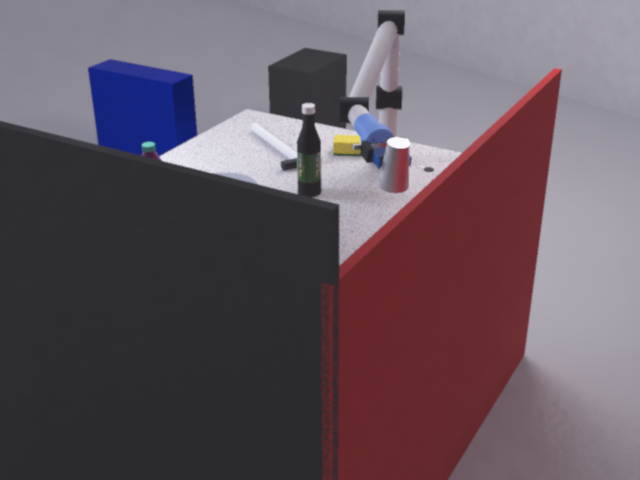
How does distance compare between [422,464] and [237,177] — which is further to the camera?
[237,177]

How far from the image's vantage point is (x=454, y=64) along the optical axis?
514.6cm

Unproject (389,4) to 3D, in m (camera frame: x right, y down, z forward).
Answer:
(0.428, -1.450, 5.382)

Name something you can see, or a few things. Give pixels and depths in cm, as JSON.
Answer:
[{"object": "bottle", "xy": [309, 155], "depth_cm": 213.3}, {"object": "hammer", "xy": [278, 146], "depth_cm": 242.9}]

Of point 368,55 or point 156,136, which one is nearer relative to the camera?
point 368,55

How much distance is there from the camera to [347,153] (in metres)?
2.410

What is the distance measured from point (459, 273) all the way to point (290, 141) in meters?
0.843

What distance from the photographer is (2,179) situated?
158.9 centimetres

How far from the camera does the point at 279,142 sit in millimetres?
2438

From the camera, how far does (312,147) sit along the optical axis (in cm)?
212.4

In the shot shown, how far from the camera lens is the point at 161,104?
3.691 metres

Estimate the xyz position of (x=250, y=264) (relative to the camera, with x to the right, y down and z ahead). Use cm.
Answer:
(-10.8, 3.8, 136.5)

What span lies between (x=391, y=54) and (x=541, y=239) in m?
1.306

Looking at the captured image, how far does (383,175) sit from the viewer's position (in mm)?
1851

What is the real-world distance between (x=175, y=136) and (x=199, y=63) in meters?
1.587

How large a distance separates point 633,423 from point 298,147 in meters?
1.171

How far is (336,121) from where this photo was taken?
3867mm

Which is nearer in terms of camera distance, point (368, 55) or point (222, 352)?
point (222, 352)
